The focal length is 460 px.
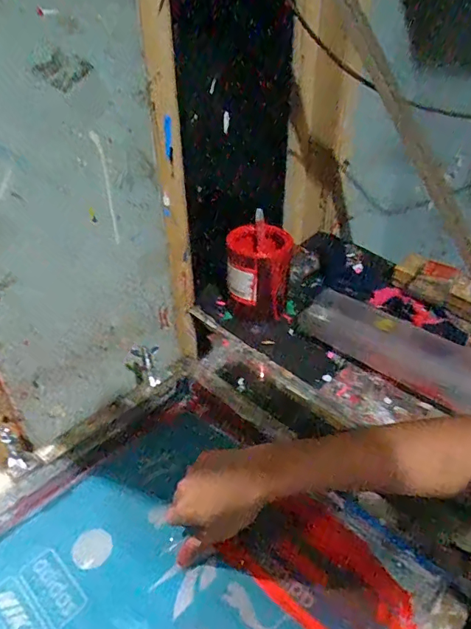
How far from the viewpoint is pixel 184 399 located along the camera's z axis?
63.2 cm

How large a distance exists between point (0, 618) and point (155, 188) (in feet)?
1.777

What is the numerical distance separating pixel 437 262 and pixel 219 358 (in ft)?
1.401

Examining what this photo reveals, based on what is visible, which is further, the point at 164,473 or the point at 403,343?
the point at 403,343

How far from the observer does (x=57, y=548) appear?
503 mm

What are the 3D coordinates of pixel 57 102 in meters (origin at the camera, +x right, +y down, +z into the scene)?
(-0.199, -0.237, 0.522)

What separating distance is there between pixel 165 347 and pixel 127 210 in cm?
25.7

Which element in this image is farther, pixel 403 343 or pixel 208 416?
pixel 403 343

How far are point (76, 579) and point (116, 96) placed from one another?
547mm

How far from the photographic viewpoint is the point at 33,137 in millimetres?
517

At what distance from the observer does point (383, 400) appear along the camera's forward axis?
26.23 inches

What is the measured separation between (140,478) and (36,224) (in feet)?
1.095

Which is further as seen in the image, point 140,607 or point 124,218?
point 124,218

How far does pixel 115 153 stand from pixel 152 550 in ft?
1.571

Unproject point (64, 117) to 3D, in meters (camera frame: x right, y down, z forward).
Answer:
(-0.196, -0.225, 0.533)

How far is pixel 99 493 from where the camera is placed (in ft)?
1.799

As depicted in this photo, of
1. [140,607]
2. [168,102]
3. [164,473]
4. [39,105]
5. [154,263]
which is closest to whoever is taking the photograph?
[140,607]

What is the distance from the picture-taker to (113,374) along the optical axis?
75.6 centimetres

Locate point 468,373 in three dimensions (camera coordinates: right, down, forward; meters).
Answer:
(0.342, 0.087, 0.665)

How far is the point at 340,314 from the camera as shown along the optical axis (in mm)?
748

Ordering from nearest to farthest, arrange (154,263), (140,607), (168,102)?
1. (140,607)
2. (168,102)
3. (154,263)

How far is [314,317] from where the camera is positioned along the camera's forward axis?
29.97 inches

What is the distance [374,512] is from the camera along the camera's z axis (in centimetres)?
48.9
